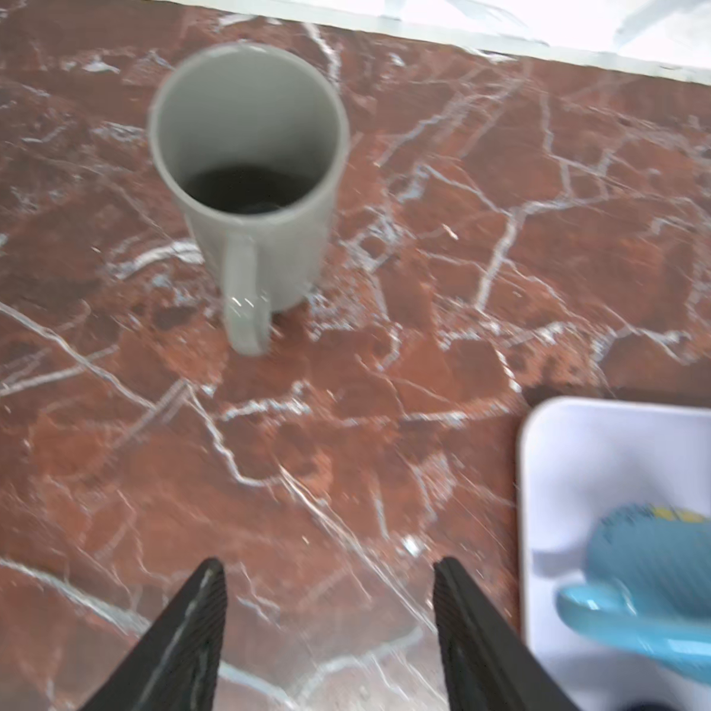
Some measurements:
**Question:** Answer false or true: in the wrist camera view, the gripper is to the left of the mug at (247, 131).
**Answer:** false

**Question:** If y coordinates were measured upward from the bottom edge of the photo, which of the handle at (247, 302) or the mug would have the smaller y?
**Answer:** the handle

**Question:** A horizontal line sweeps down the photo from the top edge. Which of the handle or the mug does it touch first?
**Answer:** the mug

